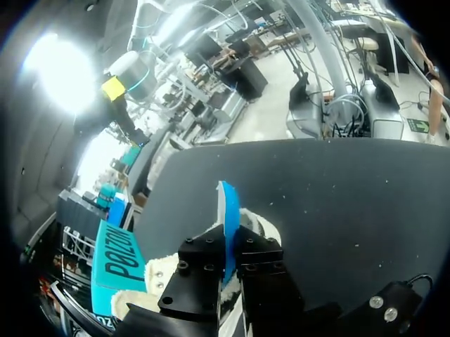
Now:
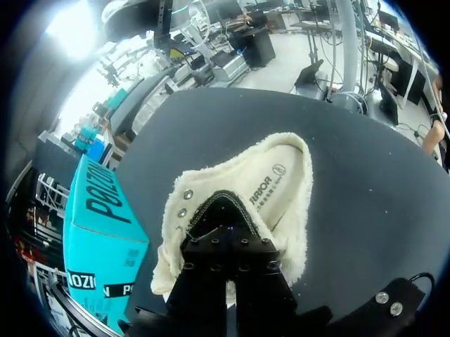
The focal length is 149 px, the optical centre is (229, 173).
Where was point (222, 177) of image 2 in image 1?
hidden
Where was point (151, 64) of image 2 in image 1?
[157, 116]
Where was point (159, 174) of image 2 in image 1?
[164, 240]
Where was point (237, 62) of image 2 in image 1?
[233, 100]
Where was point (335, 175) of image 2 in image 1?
[308, 236]
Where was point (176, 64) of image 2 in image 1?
[179, 112]
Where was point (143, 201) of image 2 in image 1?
hidden
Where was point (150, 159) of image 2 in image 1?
[157, 225]
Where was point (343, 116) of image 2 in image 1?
[320, 153]
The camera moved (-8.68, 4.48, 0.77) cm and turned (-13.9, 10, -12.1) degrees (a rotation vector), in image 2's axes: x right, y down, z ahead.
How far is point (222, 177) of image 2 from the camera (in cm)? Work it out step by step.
In image 1: hidden, so can't triangulate
Depth ≈ 13.8 cm
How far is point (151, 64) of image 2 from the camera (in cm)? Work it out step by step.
In image 1: (157, 116)
Lens distortion: too large to triangulate
Depth ≈ 298.0 cm
